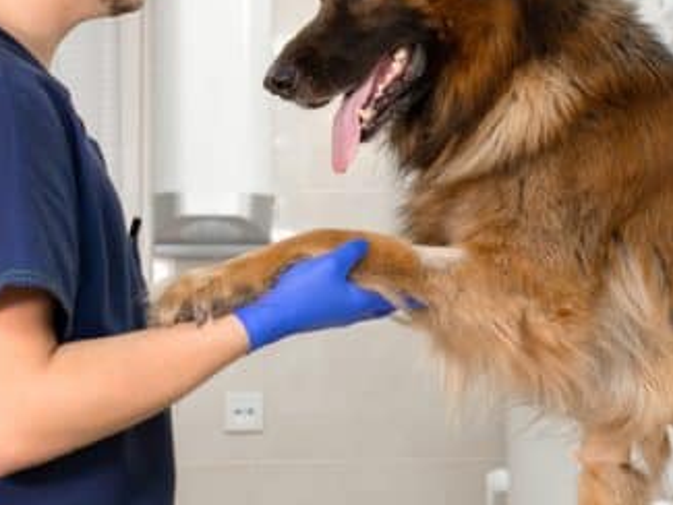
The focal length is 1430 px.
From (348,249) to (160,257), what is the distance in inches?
105

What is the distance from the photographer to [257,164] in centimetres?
406

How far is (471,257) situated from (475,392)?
0.18 meters

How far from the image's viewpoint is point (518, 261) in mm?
1745

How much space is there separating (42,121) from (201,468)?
287cm

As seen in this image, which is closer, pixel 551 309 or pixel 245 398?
pixel 551 309

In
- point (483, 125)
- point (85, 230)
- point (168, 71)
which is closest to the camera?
point (85, 230)

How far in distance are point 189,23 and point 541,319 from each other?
245 centimetres

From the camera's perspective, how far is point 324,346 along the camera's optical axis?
13.9ft

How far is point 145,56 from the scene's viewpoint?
4.30 metres

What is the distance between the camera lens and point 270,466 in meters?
4.22

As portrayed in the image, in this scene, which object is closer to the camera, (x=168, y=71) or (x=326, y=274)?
(x=326, y=274)

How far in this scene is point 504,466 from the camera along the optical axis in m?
4.16

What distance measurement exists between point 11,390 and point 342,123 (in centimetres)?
71

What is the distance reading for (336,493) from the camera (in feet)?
13.9

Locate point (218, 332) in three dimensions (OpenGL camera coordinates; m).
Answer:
(-0.12, -0.08, -1.47)

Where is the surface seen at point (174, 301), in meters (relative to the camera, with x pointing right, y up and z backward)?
(-0.18, -0.05, -1.60)

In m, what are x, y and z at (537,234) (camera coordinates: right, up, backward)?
(0.25, 0.02, -1.77)

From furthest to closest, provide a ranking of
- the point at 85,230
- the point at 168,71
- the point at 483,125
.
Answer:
1. the point at 168,71
2. the point at 483,125
3. the point at 85,230

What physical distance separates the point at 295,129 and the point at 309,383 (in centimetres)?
75

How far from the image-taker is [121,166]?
430 cm

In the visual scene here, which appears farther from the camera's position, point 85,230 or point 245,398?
point 245,398

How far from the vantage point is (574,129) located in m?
1.82
